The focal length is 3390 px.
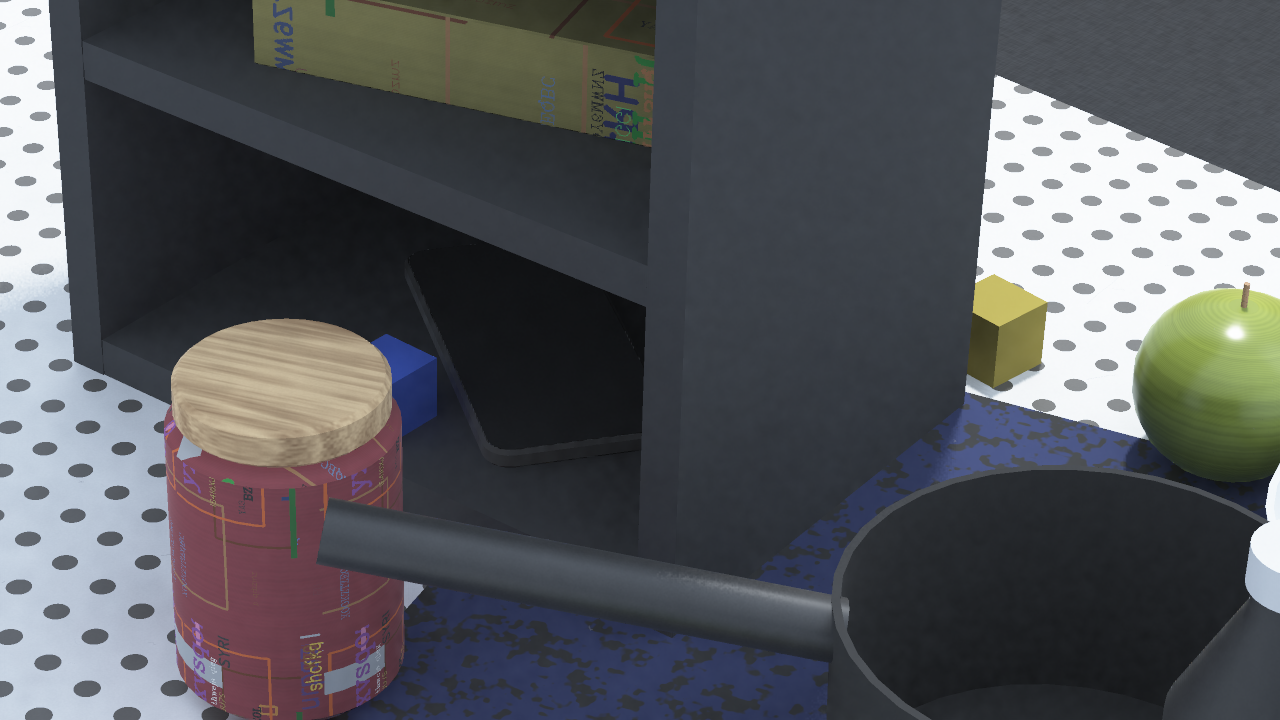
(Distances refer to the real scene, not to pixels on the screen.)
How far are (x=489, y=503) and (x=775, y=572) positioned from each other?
0.364 feet

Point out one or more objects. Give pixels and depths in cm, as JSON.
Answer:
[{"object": "jar", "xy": [263, 515], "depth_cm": 113.6}]

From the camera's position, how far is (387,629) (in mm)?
1188

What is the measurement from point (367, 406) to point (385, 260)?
0.981ft

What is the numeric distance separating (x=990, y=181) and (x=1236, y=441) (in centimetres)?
27.5

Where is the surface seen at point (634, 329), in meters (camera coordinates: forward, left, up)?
(1.390, 0.002, 0.013)

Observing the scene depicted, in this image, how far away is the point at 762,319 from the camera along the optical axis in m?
1.213

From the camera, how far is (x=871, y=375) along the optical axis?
1.301 meters

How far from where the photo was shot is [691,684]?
1.217m

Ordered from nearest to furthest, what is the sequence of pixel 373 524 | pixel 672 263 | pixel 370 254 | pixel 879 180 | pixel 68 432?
1. pixel 373 524
2. pixel 672 263
3. pixel 879 180
4. pixel 68 432
5. pixel 370 254

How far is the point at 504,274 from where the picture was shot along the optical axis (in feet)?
4.620

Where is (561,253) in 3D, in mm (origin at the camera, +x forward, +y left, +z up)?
(1191, 28, 37)

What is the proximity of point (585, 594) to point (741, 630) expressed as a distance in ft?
0.171

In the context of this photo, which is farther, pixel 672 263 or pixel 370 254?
pixel 370 254

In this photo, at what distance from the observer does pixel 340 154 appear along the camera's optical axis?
4.063ft

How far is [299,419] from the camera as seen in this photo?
113.0 centimetres

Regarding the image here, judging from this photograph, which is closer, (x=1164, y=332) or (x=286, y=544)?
(x=286, y=544)

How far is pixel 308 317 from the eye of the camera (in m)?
1.391
